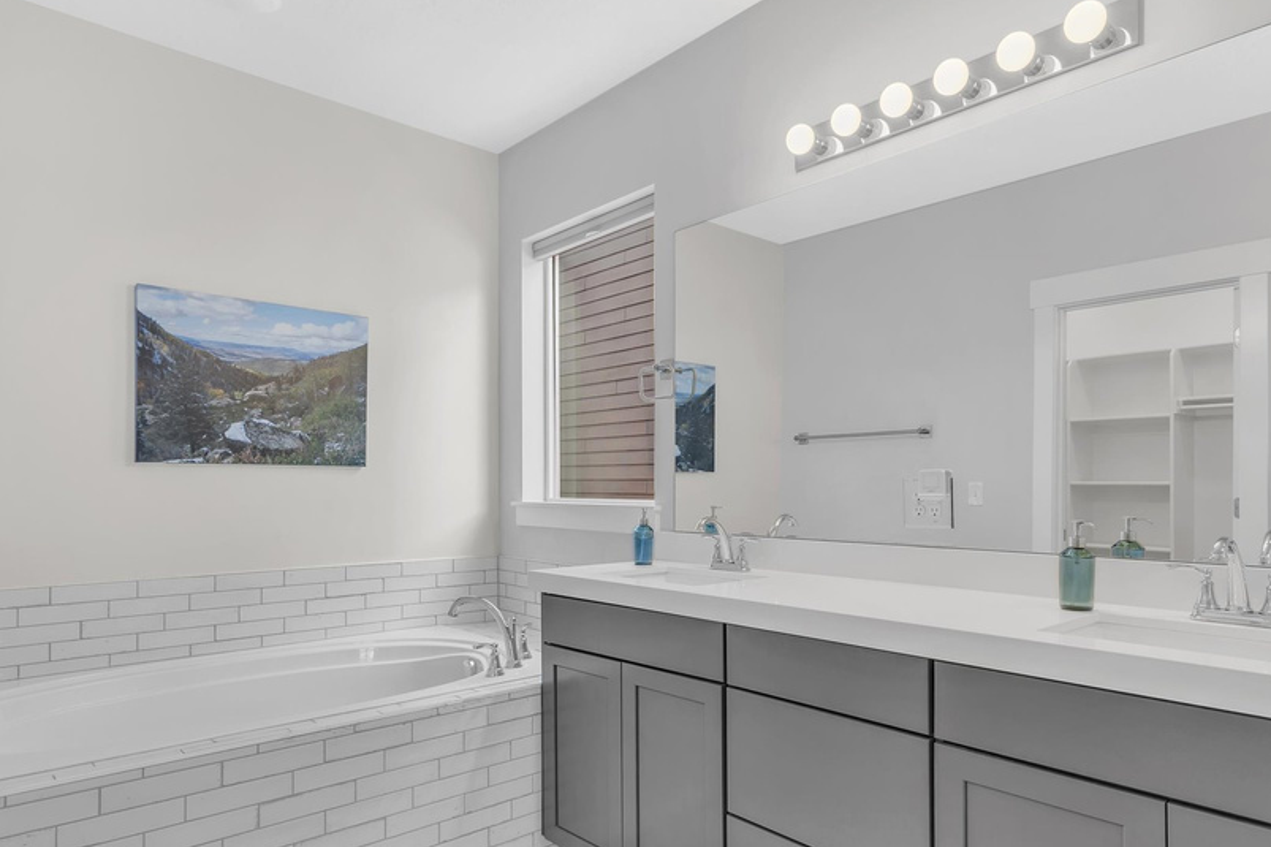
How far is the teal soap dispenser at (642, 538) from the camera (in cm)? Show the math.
Endpoints: (645, 511), (645, 566)
Physical span ≈ 18.9 cm
Span in pixels = 566 - 511 = 55 px
Focal length ≈ 830 px
Depth = focal length * physical span / span in pixels = 830 * 18.9 / 55 = 285.2 cm
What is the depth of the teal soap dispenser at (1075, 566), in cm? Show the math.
Endpoints: (1077, 520), (1077, 611)
Physical span ≈ 19.3 cm
Span in pixels = 611 - 520 = 91 px
Depth = focal length * physical span / span in pixels = 830 * 19.3 / 91 = 176.0 cm
